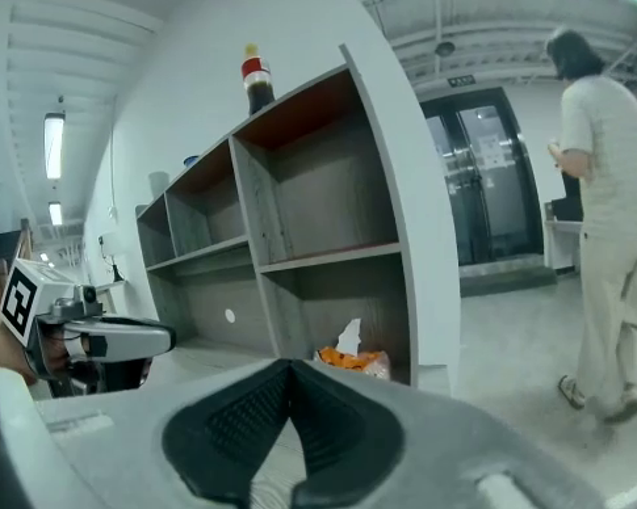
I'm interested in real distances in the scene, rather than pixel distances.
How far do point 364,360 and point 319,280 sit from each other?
0.650 feet

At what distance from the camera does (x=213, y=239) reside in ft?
1.94

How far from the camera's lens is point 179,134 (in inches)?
23.43

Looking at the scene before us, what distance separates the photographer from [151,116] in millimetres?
693

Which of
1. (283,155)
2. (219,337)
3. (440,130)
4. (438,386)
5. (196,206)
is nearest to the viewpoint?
(438,386)

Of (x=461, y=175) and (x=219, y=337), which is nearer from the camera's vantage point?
(x=219, y=337)

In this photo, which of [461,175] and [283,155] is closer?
[283,155]

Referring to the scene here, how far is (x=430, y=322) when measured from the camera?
1.201 ft

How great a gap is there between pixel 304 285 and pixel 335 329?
0.434 ft

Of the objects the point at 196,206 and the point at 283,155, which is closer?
the point at 283,155

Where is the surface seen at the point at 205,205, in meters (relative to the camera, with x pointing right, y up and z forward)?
(-0.375, 0.169, 0.587)

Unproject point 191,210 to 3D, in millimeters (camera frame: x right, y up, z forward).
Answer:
(-400, 144, 541)

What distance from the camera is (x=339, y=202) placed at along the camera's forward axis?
0.41 meters

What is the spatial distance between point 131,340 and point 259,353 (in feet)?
1.62

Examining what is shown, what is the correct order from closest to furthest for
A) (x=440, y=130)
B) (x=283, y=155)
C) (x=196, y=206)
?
1. (x=283, y=155)
2. (x=196, y=206)
3. (x=440, y=130)

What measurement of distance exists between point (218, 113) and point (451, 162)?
315.6 centimetres

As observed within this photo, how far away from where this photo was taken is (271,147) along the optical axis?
43.4 cm

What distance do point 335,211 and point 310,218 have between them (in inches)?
2.36

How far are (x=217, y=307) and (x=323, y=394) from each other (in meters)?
0.68

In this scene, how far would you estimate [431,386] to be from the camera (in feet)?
1.05

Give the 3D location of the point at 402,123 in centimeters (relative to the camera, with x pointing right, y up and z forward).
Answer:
(16.4, 24.6, 33.0)

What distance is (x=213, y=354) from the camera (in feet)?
1.85

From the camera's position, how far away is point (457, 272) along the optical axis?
33.7 cm
